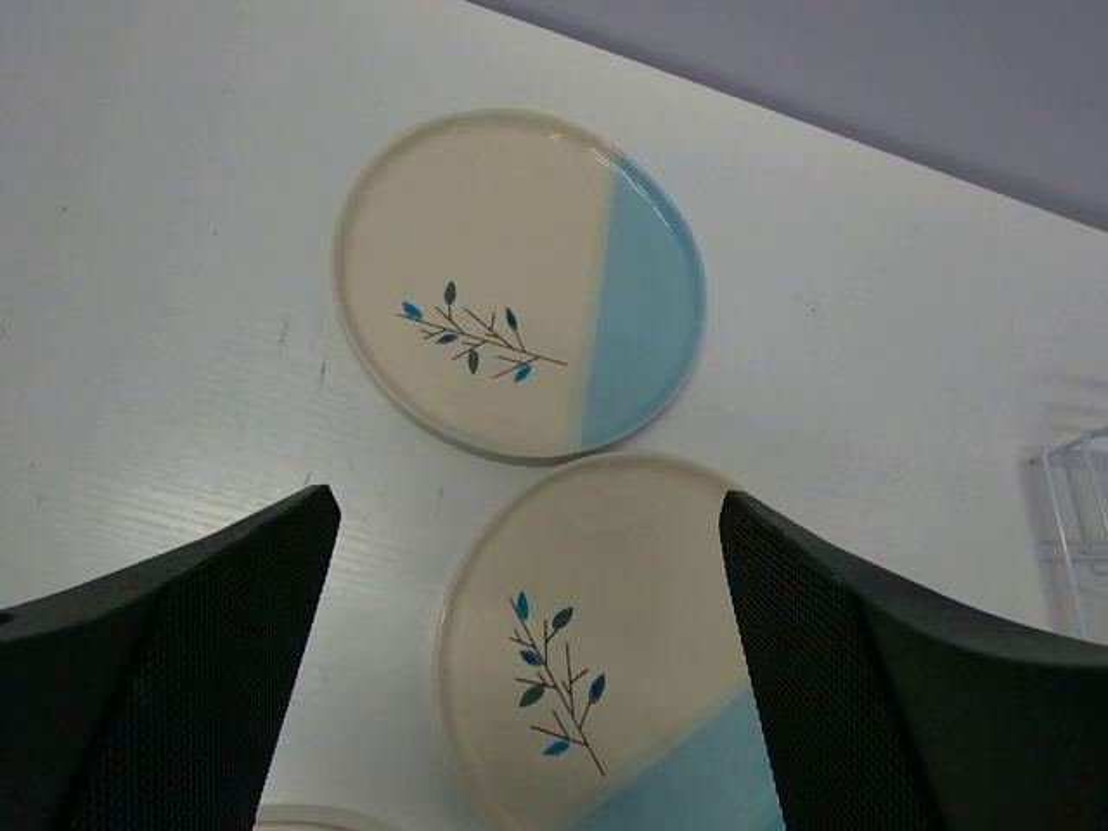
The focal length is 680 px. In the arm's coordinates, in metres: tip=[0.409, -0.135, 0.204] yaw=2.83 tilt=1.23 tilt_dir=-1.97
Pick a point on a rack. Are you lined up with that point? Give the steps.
Rack: pixel (1079, 518)
Where the gripper would land if lowered vertically: (440, 582)
Offset right in the picture ≈ 0.403 m
Offset up in the picture ≈ 0.055 m
Picture right, in the arm's axes = (cos(yaw), sin(yaw)) = (cos(2.83), sin(2.83)) = (-0.952, 0.307)
Picture up, in the arm's axes = (-sin(yaw), cos(yaw)) = (-0.307, -0.952)
Move = offset right · picture right + offset up · picture up = 0.403 · (-0.952, 0.307) + 0.055 · (-0.307, -0.952) = (-0.401, 0.071) m
Target = tip + move = (0.409, -0.135) + (-0.401, 0.071) = (0.008, -0.064) m
Length of the move = √((-0.401)² + 0.071²) = 0.407 m
Lined up (within 0.02 m)? 0.407 ≥ 0.02, so no
